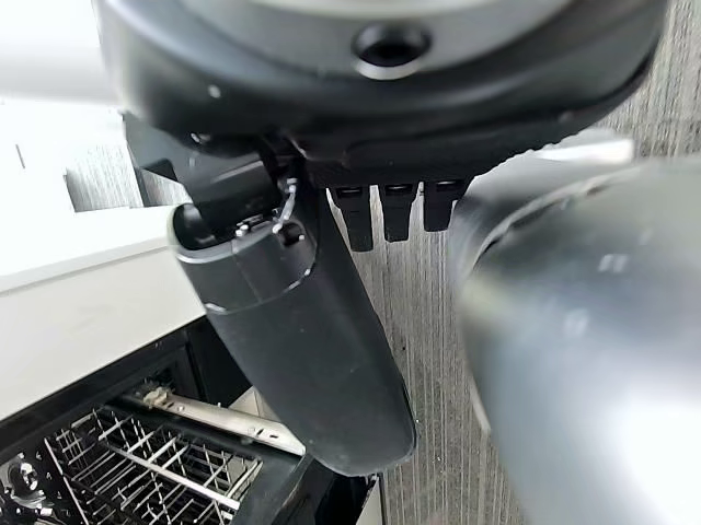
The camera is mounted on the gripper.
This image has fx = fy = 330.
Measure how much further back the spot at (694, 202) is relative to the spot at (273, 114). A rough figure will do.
Approx. 3 cm
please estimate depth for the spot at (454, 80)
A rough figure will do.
Approx. 5 cm
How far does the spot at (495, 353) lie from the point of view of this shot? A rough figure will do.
Approx. 10 cm
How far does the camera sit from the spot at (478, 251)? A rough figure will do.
Approx. 12 cm
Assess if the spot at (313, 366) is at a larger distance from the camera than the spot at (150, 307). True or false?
False
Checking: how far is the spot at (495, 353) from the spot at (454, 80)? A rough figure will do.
Approx. 8 cm
